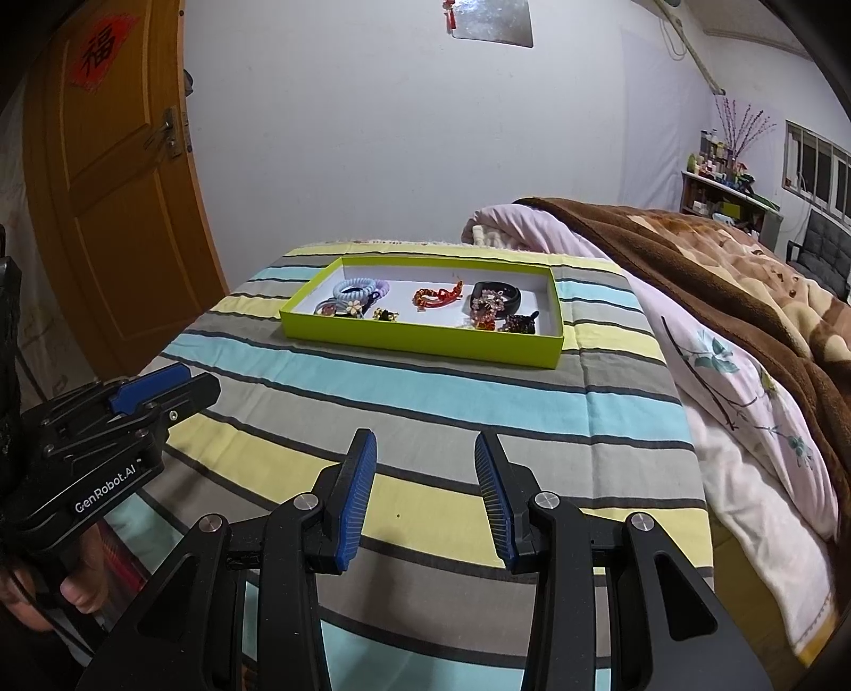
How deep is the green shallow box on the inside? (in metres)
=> 0.031 m
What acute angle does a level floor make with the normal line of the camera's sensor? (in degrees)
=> 37°
